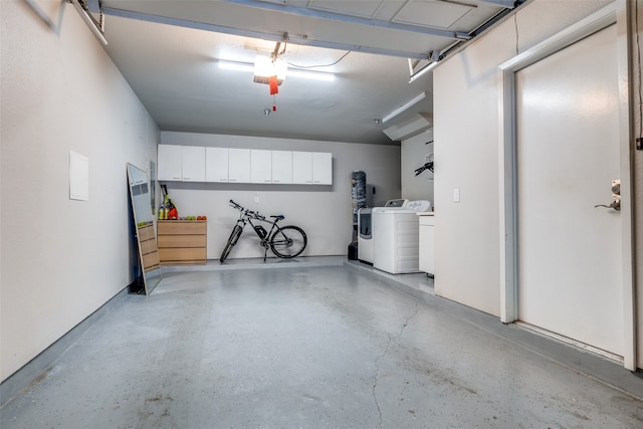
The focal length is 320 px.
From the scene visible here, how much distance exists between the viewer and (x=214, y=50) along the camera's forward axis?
3059 millimetres

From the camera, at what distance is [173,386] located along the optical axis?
65.3 inches

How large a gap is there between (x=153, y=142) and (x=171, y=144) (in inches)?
28.6

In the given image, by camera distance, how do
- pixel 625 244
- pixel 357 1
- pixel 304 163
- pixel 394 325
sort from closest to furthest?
pixel 625 244, pixel 357 1, pixel 394 325, pixel 304 163

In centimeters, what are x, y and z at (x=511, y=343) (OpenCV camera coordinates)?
(134, 90, 224)

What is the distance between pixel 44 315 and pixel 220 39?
249 cm

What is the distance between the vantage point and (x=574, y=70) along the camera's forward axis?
1956 mm

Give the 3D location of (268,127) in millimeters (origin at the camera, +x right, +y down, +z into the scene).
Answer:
(-942, -1561, 5715)

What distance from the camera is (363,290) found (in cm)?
385

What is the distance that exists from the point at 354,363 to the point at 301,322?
0.86 m

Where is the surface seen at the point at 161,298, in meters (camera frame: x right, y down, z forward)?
(-1.74, 0.92, 3.47)

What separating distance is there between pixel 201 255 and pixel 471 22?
16.2 ft

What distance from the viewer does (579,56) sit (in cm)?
193

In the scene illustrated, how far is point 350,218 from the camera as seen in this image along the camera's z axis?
688 cm

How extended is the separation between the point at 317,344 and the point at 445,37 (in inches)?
97.0

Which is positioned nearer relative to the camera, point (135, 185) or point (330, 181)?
point (135, 185)

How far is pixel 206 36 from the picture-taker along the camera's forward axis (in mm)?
2828

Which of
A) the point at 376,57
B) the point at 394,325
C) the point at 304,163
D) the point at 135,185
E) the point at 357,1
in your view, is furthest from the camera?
the point at 304,163

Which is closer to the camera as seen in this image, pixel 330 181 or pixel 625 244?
pixel 625 244

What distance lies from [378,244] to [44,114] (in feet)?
12.8

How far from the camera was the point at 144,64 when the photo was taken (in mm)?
3342

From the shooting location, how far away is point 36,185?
1.83 meters

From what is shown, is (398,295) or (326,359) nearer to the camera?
(326,359)
